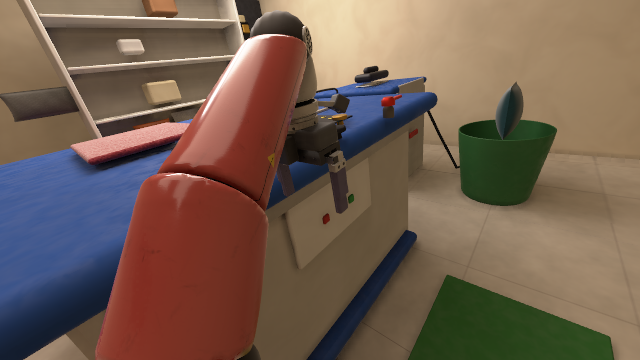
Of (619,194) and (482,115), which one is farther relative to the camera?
(482,115)

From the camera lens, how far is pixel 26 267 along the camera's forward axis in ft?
1.145

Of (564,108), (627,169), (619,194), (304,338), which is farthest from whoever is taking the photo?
(564,108)

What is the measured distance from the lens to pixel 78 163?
3.140 ft

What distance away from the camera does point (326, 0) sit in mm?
3315

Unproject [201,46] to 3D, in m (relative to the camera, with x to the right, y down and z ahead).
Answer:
(-1.491, -1.679, 3.052)

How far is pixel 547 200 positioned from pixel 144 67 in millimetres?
3897

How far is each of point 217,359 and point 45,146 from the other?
416.8 cm

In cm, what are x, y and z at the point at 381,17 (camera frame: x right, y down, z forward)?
(74.9, -198.0, 295.7)

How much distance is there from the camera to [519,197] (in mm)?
1734

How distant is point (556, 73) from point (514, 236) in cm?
176.9

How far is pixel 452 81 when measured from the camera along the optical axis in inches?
108.24

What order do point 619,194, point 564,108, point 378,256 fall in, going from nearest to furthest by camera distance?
1. point 378,256
2. point 619,194
3. point 564,108

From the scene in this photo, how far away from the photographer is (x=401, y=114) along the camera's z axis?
39.29 inches

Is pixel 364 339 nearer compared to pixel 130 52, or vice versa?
pixel 364 339

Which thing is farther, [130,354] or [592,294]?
[592,294]

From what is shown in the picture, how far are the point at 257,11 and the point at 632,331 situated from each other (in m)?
5.153

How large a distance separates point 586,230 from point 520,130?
827 millimetres

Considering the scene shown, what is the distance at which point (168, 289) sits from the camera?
0.387 ft

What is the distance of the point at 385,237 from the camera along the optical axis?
4.474ft

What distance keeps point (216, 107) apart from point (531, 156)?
200.0 cm

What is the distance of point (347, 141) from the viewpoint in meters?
0.748

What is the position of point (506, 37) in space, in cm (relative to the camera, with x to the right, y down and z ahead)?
(178.3, -136.3, 232.0)
